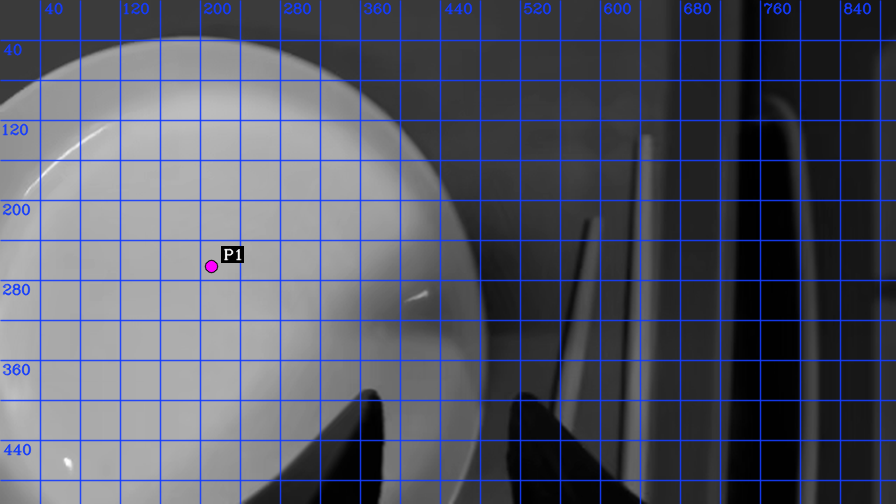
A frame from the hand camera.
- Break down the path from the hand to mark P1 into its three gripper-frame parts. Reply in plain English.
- 73 millimeters left, 8 millimeters up and 54 millimeters forward in the hand's frame.
